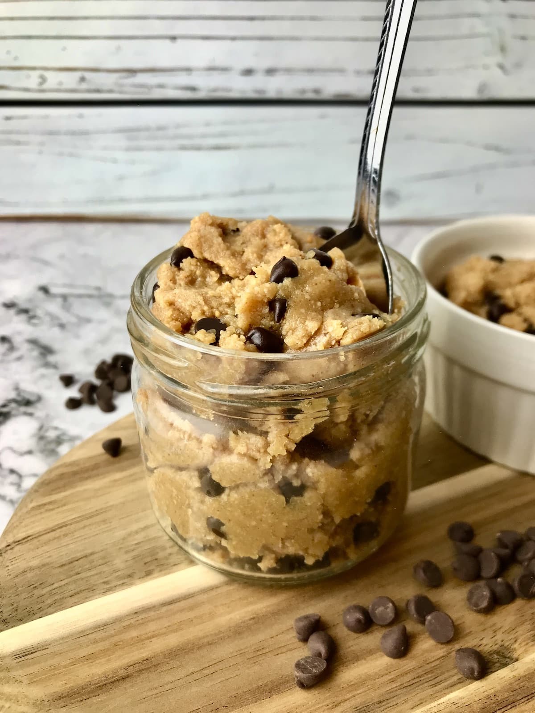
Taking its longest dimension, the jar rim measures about 2.9 inches.
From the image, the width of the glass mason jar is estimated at 2.9 inches.
